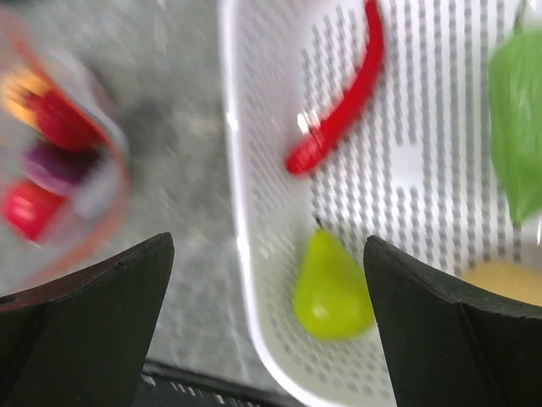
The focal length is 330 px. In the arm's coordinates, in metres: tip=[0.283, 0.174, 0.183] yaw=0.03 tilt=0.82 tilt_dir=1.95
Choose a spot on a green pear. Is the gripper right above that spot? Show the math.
Green pear: at (332, 301)
Spot straight below the gripper: (336, 202)
Error right in the image ≈ 0.011 m
Error up in the image ≈ -0.065 m
Image right, in the arm's axes = (cos(yaw), sin(yaw)) = (cos(0.03), sin(0.03)) = (1.000, 0.030)
Image up, in the arm's axes = (-sin(yaw), cos(yaw)) = (-0.030, 1.000)
Move = error right · image right + error up · image up = 0.011 · (1.000, 0.030) + (-0.065) · (-0.030, 1.000) = (0.013, -0.065) m
Goal = tip + move = (0.283, 0.174) + (0.013, -0.065) = (0.296, 0.109) m
Distance to move = √(0.013² + (-0.065)²) = 0.066 m
Lined up (within 0.02 m)? 0.066 ≥ 0.02, so no
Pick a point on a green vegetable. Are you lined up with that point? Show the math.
Green vegetable: at (517, 64)
Spot straight below the gripper: (336, 202)
Error right in the image ≈ 0.124 m
Error up in the image ≈ 0.099 m
Image right, in the arm's axes = (cos(yaw), sin(yaw)) = (cos(0.03), sin(0.03)) = (1.000, 0.030)
Image up, in the arm's axes = (-sin(yaw), cos(yaw)) = (-0.030, 1.000)
Move = error right · image right + error up · image up = 0.124 · (1.000, 0.030) + 0.099 · (-0.030, 1.000) = (0.121, 0.103) m
Goal = tip + move = (0.283, 0.174) + (0.121, 0.103) = (0.404, 0.277) m
Distance to move = √(0.121² + 0.103²) = 0.159 m
Lined up (within 0.02 m)? 0.159 ≥ 0.02, so no
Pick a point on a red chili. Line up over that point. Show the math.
Red chili: at (309, 153)
Spot straight below the gripper: (336, 202)
Error right in the image ≈ -0.018 m
Error up in the image ≈ 0.044 m
Image right, in the arm's axes = (cos(yaw), sin(yaw)) = (cos(0.03), sin(0.03)) = (1.000, 0.030)
Image up, in the arm's axes = (-sin(yaw), cos(yaw)) = (-0.030, 1.000)
Move = error right · image right + error up · image up = -0.018 · (1.000, 0.030) + 0.044 · (-0.030, 1.000) = (-0.019, 0.043) m
Goal = tip + move = (0.283, 0.174) + (-0.019, 0.043) = (0.264, 0.217) m
Distance to move = √((-0.019)² + 0.043²) = 0.047 m
Lined up before the move (within 0.02 m)? 0.047 ≥ 0.02, so no
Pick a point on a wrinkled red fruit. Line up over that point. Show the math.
Wrinkled red fruit: at (29, 207)
Spot straight below the gripper: (336, 202)
Error right in the image ≈ -0.306 m
Error up in the image ≈ -0.009 m
Image right, in the arm's axes = (cos(yaw), sin(yaw)) = (cos(0.03), sin(0.03)) = (1.000, 0.030)
Image up, in the arm's axes = (-sin(yaw), cos(yaw)) = (-0.030, 1.000)
Move = error right · image right + error up · image up = -0.306 · (1.000, 0.030) + (-0.009) · (-0.030, 1.000) = (-0.306, -0.018) m
Goal = tip + move = (0.283, 0.174) + (-0.306, -0.018) = (-0.023, 0.156) m
Distance to move = √((-0.306)² + (-0.018)²) = 0.307 m
Lined up before the move (within 0.02 m)? 0.307 ≥ 0.02, so no
